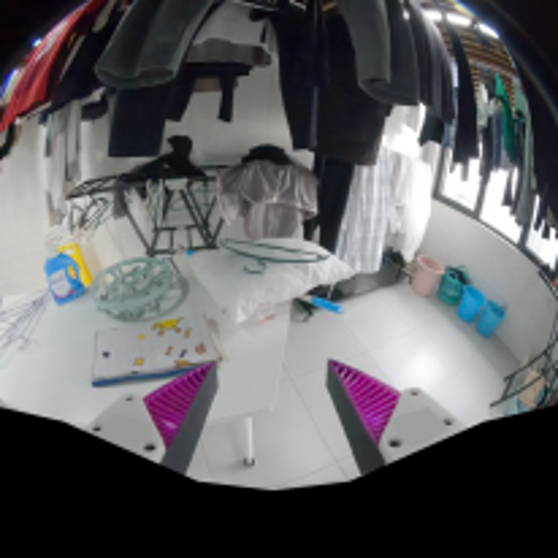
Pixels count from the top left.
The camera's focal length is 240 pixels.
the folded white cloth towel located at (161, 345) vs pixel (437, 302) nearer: the folded white cloth towel located at (161, 345)
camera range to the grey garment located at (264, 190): 1.23m
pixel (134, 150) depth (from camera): 0.41m
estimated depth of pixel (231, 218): 1.26m
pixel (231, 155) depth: 1.66m
